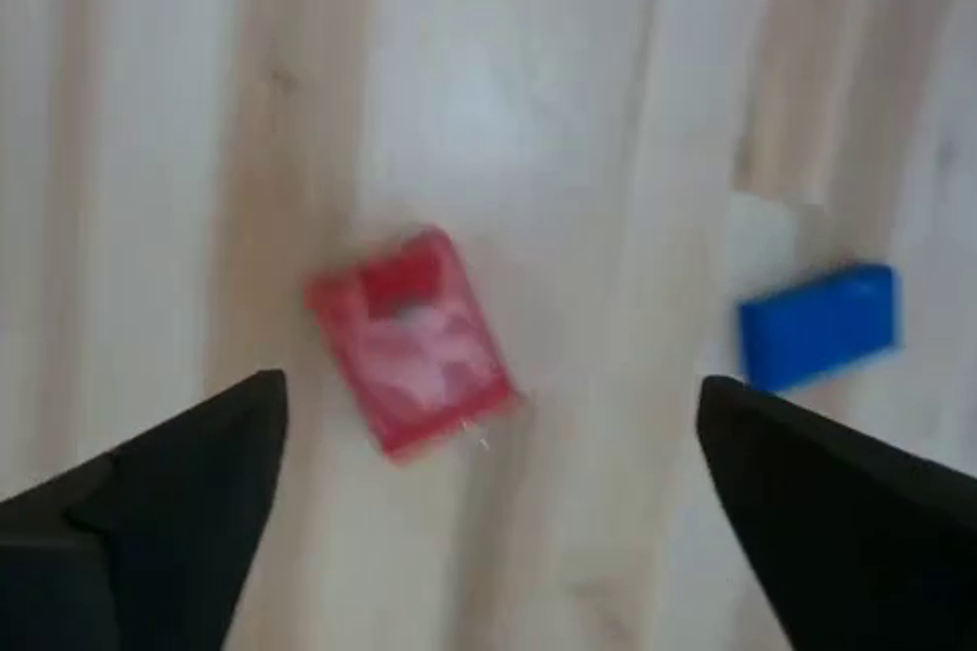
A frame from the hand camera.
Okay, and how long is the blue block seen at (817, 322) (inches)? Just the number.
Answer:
2.5
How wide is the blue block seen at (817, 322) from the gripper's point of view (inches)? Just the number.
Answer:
1.4
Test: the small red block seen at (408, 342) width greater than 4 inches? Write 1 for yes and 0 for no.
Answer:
0
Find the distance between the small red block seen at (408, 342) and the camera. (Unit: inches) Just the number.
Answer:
7.5
